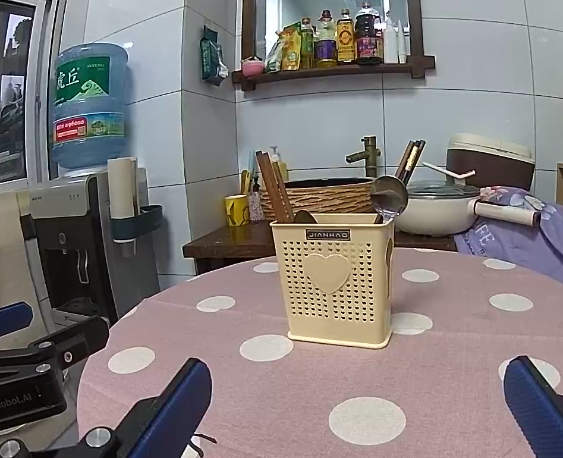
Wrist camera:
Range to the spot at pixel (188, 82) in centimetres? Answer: 112.4 cm.
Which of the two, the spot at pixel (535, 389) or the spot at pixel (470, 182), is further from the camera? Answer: The spot at pixel (470, 182).
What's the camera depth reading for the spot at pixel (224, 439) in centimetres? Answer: 29.1 cm.
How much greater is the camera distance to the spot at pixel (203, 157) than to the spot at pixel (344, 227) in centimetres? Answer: 84.9 cm.
